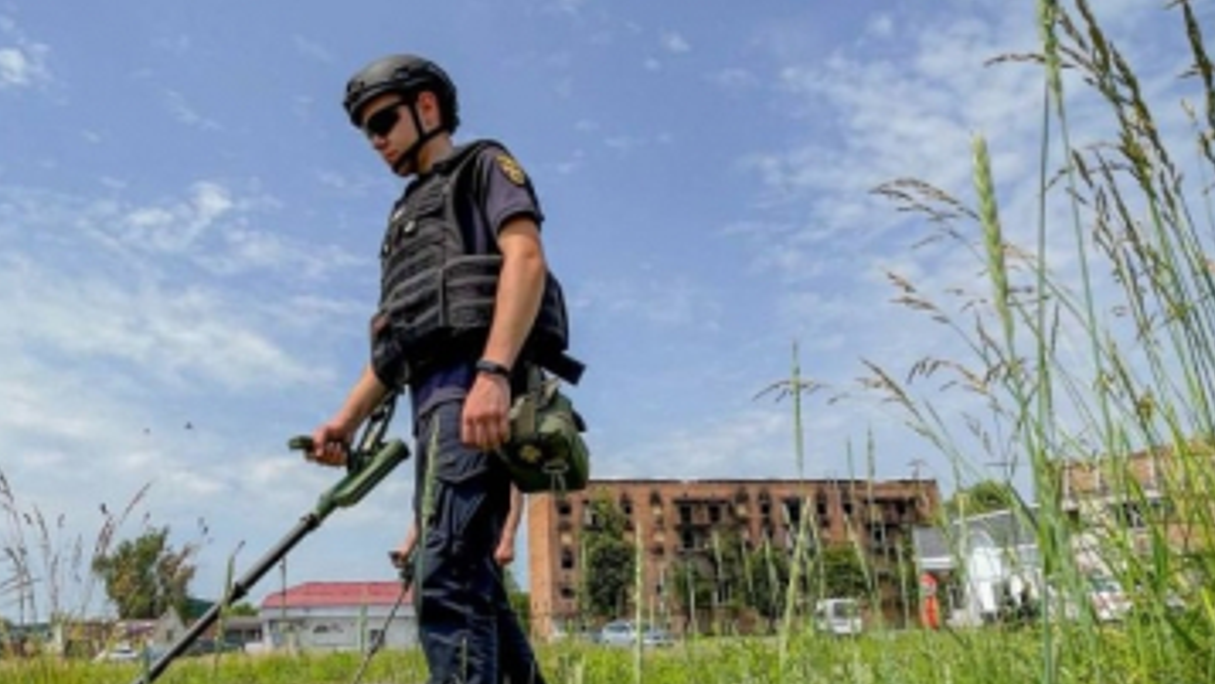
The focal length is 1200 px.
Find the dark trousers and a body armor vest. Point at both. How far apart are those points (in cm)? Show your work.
Dark trousers: at (471, 624), depth ≈ 266.6 cm
Body armor vest: at (450, 287), depth ≈ 286.2 cm
Offset across the image ≈ 77.0 cm
Depth offset = 286.2 − 266.6 = 19.6 cm
Total distance = √(offset across the image² + depth offset²) = √(77.0² + 19.6²) = 79.5 cm
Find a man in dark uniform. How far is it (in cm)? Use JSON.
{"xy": [454, 430], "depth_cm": 273.6}
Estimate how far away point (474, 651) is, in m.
2.650
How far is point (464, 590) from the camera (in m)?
2.660
